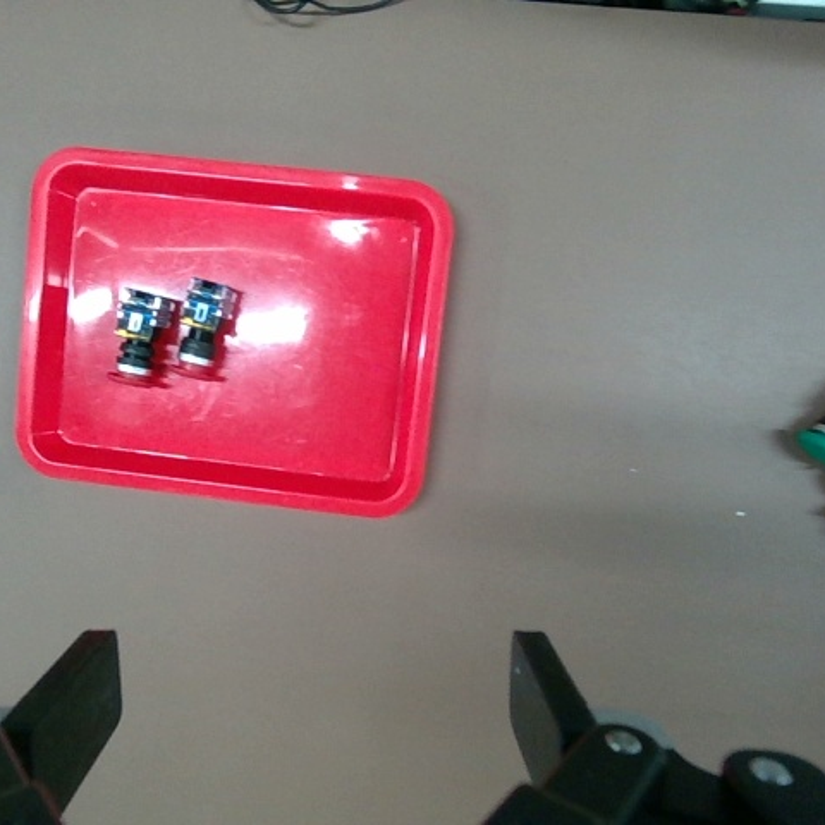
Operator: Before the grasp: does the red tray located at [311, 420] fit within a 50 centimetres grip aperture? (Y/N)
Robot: Y.
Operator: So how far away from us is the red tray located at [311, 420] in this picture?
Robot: I'd say 22.0 inches.
